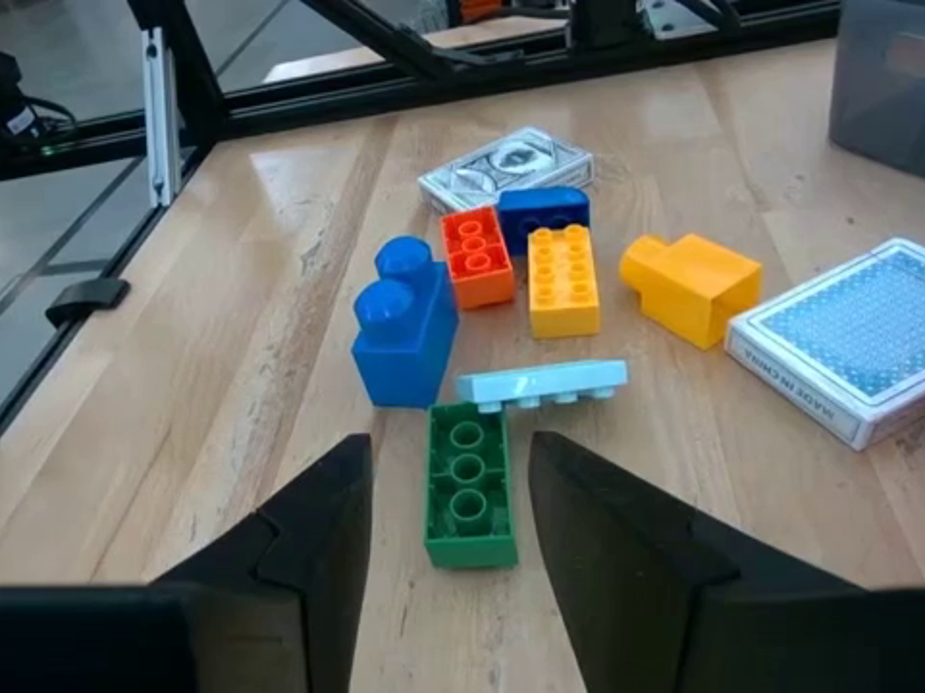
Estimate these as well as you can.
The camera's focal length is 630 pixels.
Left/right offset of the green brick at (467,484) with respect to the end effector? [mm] right 18 millimeters
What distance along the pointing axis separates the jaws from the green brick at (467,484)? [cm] approx. 10.4 centimeters
